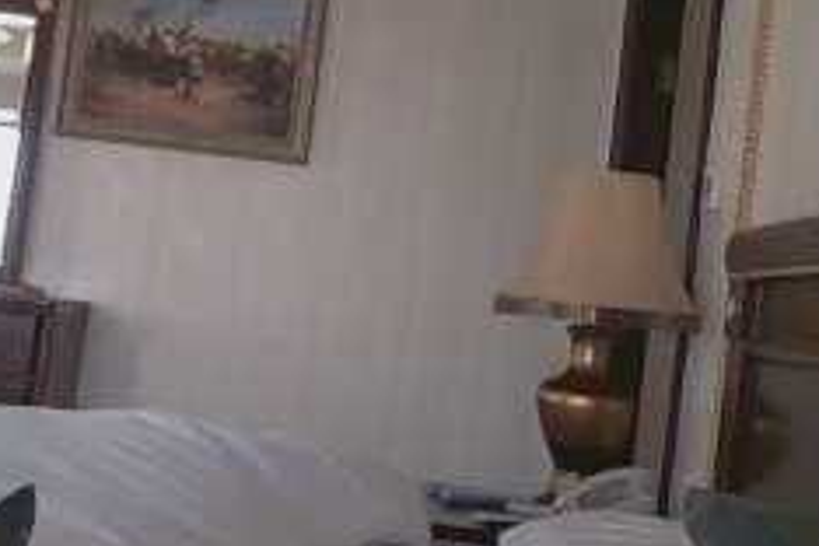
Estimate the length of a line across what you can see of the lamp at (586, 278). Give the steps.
Real size: about 53.4 cm
Edges: (558, 185), (633, 430)
Size in pixels = sqrt((633 - 558)^2 + (430 - 185)^2) = 256 px
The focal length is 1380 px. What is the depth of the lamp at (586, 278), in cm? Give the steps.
Distance = focal length * real size / size in pixels = 1380 * 53.4 / 256 = 287.9 cm
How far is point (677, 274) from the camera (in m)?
2.851
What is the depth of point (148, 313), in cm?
421.0
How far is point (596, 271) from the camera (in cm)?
279.7
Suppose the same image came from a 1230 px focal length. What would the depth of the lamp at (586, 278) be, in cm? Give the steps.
Distance = focal length * real size / size in pixels = 1230 * 53.4 / 256 = 256.6 cm
